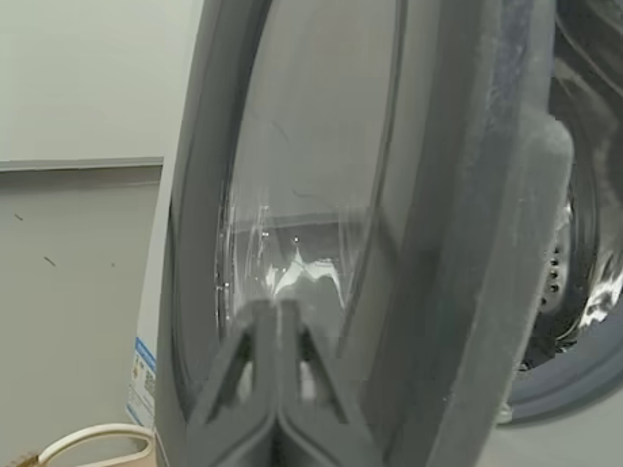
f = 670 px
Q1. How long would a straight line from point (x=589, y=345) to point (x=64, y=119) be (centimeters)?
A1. about 95.2 cm

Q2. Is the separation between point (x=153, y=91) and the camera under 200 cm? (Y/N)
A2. Y

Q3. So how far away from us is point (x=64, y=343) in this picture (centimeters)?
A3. about 85.5 cm

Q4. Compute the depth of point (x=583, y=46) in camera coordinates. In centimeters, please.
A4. about 34.4 cm

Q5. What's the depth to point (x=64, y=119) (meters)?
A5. about 1.085 m

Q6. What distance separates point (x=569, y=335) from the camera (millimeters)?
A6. about 369 mm

